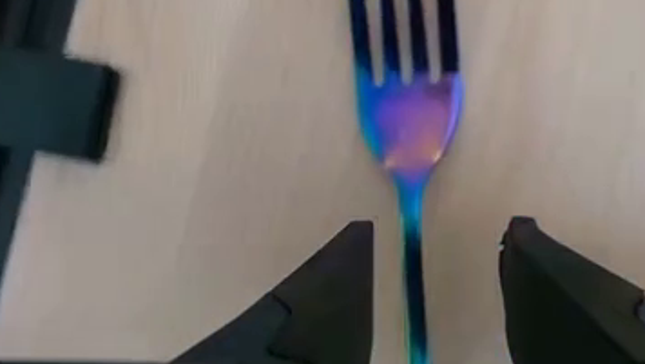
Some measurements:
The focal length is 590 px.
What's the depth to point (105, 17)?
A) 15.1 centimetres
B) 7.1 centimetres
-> A
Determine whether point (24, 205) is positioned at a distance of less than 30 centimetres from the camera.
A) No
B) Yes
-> B
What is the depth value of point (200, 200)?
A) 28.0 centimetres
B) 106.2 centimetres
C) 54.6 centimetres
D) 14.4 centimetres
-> D
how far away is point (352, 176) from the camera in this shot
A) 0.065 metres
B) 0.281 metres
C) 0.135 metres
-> C
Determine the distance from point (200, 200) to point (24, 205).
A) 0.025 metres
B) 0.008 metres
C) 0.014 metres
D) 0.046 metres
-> D
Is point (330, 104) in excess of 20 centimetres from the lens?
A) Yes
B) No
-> B
